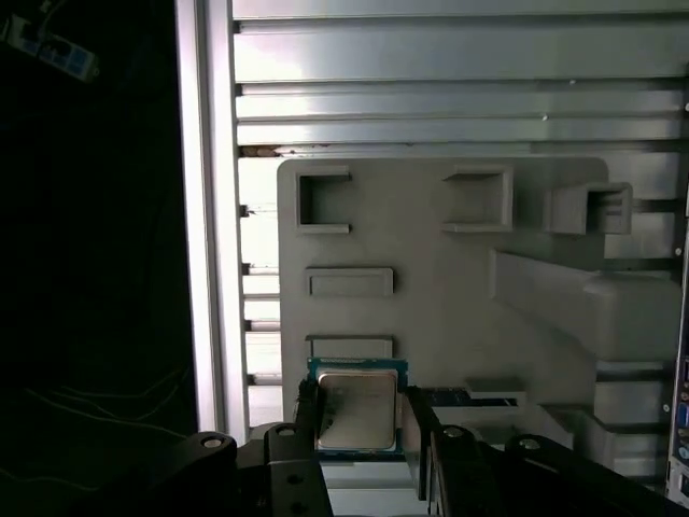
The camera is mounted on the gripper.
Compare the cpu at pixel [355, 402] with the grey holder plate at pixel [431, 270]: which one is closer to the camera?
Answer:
The cpu.
